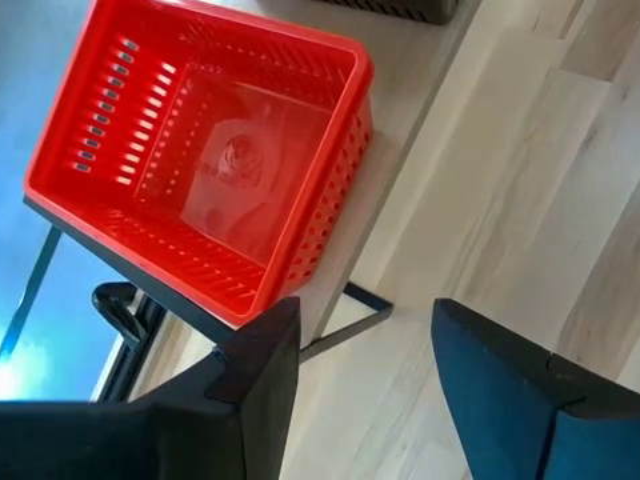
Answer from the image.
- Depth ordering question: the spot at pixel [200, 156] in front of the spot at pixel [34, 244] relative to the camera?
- Yes
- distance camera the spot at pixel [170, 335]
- 43.9cm
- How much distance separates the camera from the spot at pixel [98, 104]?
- 23.0cm
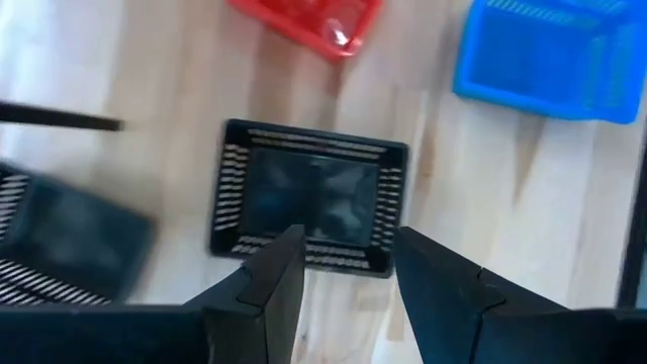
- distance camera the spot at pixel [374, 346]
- 33.7cm
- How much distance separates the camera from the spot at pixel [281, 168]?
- 32.3cm
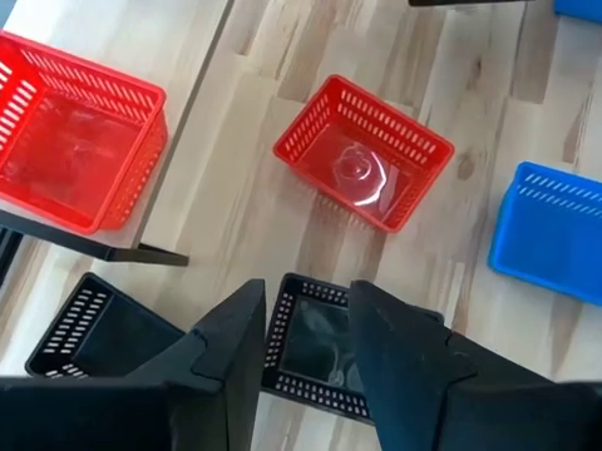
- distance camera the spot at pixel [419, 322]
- 8.0cm
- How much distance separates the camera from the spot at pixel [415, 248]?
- 45.9cm
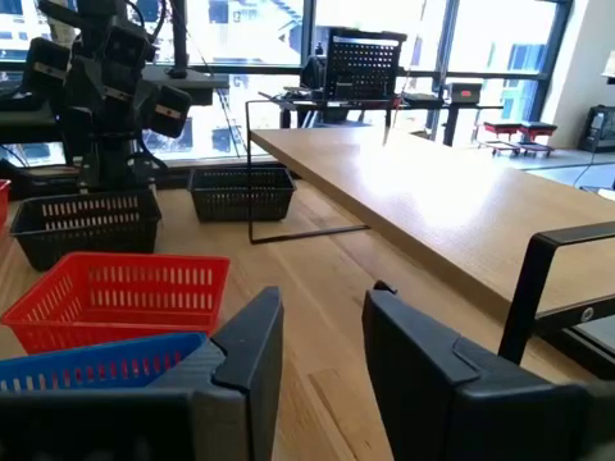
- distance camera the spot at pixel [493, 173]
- 39.0cm
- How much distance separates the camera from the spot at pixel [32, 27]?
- 281.3cm
